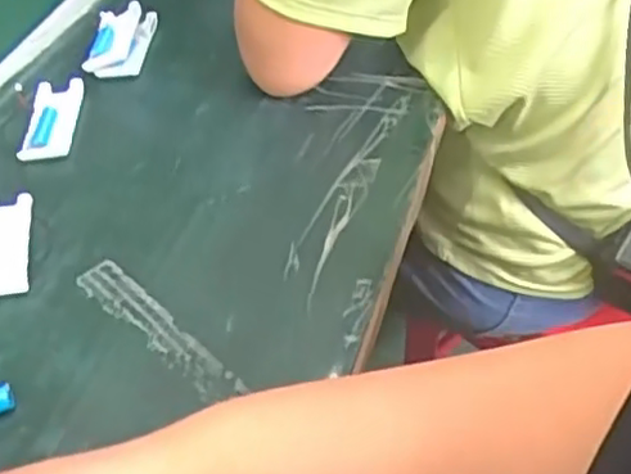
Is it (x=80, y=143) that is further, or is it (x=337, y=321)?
(x=80, y=143)

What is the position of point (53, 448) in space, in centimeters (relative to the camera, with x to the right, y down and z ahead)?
(-15.1, 12.2, 46.6)

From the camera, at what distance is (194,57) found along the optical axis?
796mm

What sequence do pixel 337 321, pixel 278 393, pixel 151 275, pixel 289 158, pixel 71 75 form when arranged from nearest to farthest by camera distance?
pixel 278 393, pixel 337 321, pixel 151 275, pixel 289 158, pixel 71 75

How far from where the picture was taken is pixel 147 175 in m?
0.660

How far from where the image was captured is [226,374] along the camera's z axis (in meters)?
0.485

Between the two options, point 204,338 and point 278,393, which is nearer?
point 278,393

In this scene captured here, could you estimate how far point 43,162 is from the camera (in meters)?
0.669

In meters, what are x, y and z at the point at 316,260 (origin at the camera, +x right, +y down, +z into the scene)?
(0.001, 0.016, 0.550)

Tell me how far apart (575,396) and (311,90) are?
15.82 inches

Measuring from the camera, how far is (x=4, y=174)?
658 millimetres

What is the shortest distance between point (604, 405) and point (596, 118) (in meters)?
0.329

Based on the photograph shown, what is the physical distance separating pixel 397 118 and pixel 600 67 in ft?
0.518

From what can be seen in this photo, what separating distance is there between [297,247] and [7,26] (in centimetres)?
119.4

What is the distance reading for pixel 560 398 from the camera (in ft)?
1.217

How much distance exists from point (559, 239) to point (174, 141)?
1.131ft

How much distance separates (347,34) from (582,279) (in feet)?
1.024

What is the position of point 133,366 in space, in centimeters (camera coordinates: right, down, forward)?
(-11.3, 8.1, 50.3)

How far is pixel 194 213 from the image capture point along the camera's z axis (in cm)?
59.2

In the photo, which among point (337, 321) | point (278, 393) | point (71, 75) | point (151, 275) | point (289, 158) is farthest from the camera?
point (71, 75)

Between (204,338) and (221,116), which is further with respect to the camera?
(221,116)

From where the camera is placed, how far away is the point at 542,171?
2.216 ft

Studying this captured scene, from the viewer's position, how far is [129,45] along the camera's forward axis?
80.4 centimetres
